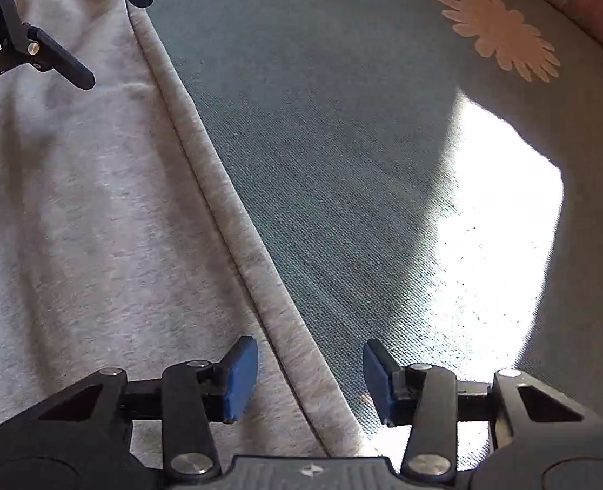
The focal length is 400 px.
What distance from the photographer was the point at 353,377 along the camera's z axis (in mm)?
187

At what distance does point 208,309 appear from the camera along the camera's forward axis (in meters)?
0.196

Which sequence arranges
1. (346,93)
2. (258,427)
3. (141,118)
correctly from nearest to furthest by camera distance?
(258,427), (141,118), (346,93)

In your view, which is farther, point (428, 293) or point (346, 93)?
point (346, 93)

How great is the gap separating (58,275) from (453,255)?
8.82 inches

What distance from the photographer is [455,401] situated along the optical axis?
0.078 m

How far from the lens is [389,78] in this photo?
27.9 centimetres

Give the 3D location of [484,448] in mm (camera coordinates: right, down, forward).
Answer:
(87, 97, 161)

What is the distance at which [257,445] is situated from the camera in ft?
0.557

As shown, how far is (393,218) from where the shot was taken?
230 millimetres

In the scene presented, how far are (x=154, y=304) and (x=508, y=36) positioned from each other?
404 mm

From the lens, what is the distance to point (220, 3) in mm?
301

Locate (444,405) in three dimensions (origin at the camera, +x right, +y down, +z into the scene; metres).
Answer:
(0.030, 0.034, 0.077)

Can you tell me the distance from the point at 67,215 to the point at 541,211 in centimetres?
30.4

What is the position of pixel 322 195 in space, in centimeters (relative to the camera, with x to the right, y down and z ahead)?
(1.2, -2.9, 23.1)

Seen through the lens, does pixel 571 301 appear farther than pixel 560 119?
No

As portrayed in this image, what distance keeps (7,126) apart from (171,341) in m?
0.206

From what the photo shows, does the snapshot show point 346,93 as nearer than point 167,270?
No

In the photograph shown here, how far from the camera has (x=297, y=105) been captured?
0.845 ft

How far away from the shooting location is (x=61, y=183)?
21.5 cm

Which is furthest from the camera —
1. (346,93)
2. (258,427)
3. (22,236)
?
(346,93)

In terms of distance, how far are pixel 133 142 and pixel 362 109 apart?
0.151m

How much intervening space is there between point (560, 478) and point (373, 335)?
0.153 metres
